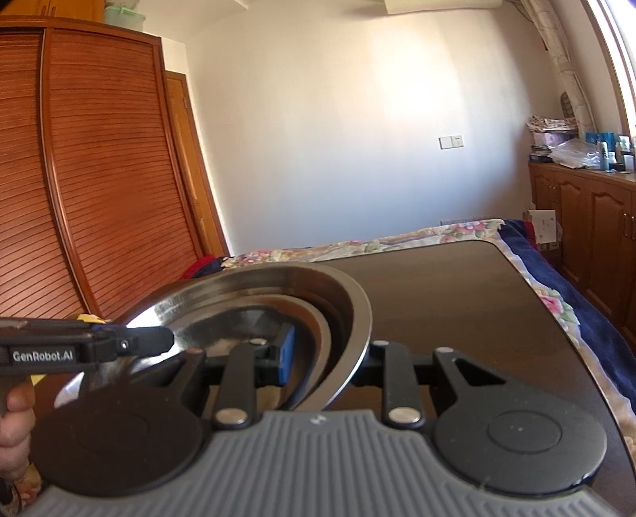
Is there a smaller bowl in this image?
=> yes
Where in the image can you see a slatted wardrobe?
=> (99, 179)
